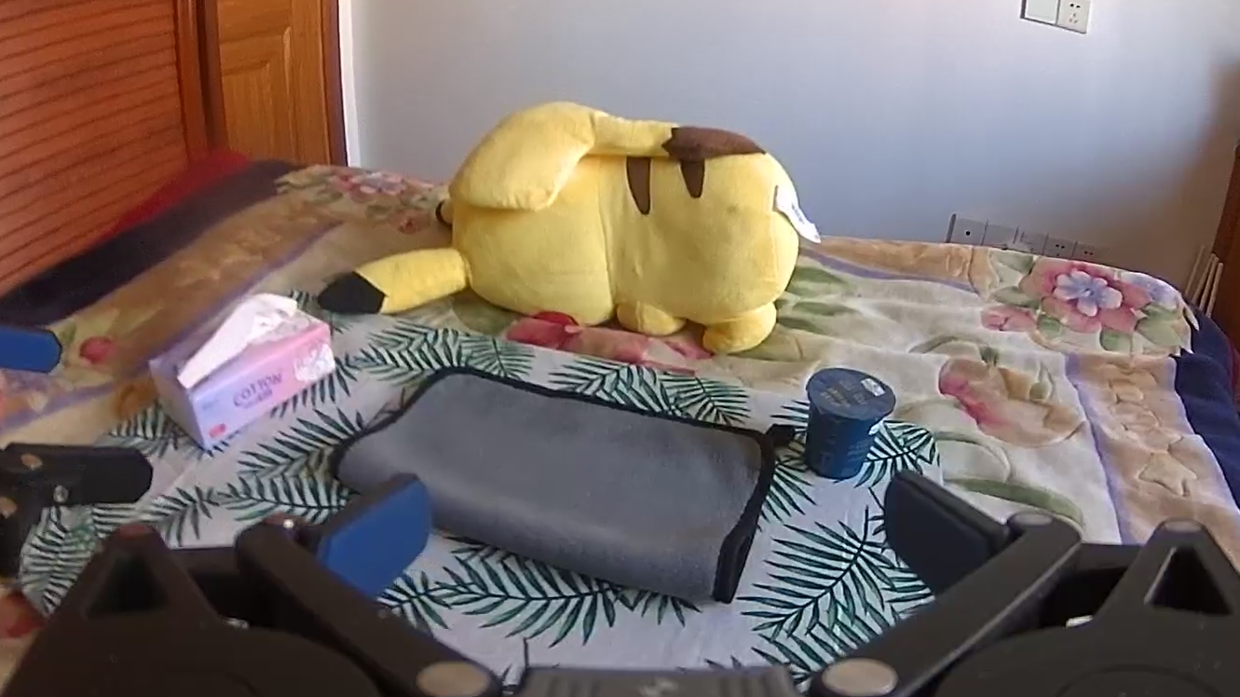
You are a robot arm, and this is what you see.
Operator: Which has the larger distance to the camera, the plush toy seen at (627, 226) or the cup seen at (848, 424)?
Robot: the plush toy
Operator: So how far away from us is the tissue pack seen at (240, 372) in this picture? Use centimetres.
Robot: about 48 centimetres
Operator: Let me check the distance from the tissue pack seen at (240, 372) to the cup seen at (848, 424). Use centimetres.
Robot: about 47 centimetres
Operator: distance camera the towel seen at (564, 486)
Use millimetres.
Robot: about 462 millimetres
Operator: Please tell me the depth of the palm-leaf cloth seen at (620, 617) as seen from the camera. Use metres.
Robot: about 0.38 metres
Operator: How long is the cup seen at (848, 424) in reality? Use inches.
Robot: about 3 inches
